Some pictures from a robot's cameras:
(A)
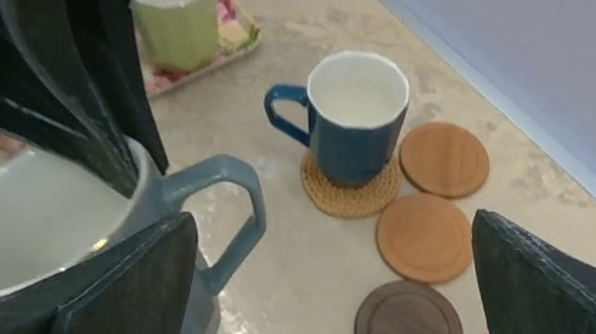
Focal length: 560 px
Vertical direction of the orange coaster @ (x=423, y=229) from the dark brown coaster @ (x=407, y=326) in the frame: up
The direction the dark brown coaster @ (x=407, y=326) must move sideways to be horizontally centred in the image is left.
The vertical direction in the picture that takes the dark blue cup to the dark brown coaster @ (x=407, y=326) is down.
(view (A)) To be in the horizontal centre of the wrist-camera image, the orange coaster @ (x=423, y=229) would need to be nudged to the left.
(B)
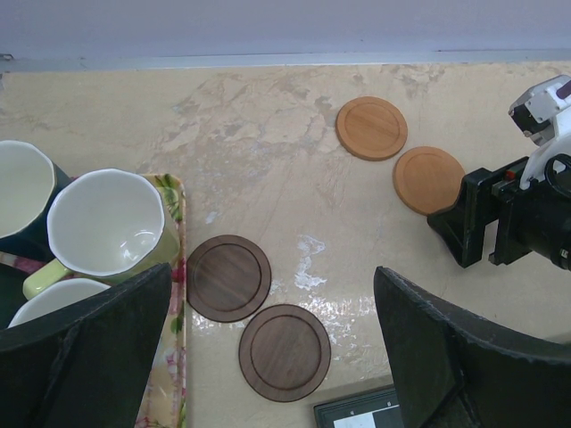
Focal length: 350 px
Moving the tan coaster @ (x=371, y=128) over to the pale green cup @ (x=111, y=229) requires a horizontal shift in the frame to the left.
